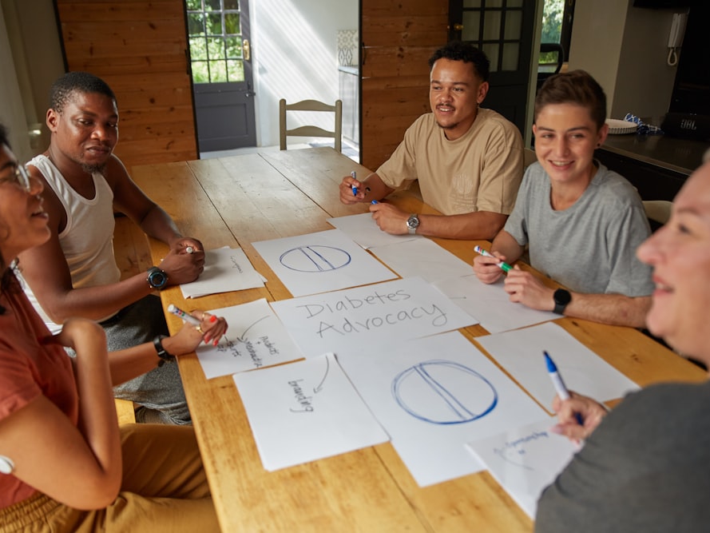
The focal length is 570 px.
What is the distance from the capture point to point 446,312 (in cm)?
129

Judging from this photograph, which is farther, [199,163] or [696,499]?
[199,163]

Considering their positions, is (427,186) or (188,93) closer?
(427,186)

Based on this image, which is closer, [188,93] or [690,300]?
[690,300]

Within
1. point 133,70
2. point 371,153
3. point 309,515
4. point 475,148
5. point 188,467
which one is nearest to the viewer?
point 309,515

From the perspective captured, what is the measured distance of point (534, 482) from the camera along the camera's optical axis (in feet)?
2.67

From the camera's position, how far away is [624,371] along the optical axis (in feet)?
3.52

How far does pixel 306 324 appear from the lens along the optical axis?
126cm

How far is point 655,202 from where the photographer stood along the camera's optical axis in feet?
5.82

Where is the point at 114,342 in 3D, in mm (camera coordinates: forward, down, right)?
(1709, 228, -723)

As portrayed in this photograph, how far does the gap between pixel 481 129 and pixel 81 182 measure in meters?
1.31

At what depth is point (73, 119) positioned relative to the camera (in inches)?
63.2

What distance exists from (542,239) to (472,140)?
589mm

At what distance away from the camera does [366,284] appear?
56.9 inches

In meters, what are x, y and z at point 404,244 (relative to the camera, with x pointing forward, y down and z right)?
(1.71, -0.06, 0.15)

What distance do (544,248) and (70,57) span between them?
146 inches

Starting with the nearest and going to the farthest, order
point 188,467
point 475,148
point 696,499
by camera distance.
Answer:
point 696,499
point 188,467
point 475,148

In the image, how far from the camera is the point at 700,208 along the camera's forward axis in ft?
1.94

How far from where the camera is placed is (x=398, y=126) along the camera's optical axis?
498cm

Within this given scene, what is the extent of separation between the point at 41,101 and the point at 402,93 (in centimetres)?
277

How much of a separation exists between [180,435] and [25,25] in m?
3.69

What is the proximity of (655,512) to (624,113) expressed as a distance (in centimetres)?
476

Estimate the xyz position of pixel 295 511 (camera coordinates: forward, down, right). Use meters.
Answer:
(0.79, 0.34, -0.08)
